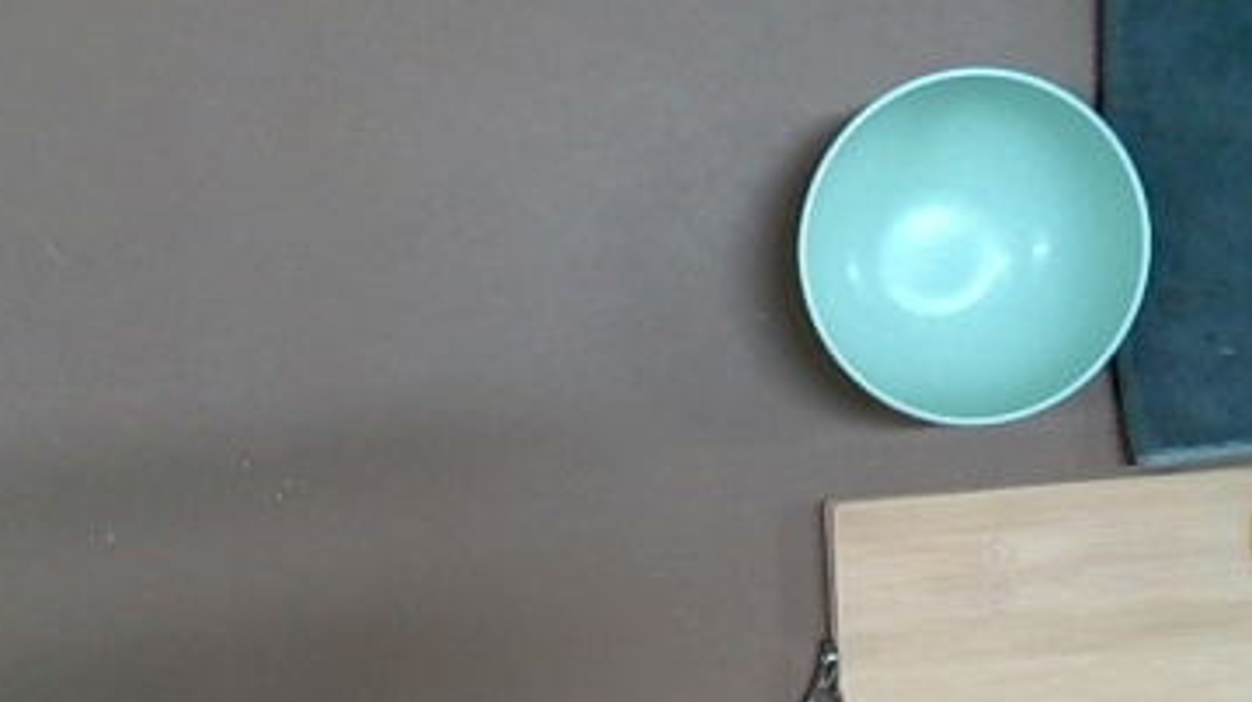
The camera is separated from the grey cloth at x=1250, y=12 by 54.2 cm.
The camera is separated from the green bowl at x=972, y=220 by 54.2 cm.
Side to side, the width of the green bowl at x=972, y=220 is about 13.0 cm.
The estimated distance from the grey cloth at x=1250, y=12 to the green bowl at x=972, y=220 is 14.2 cm.
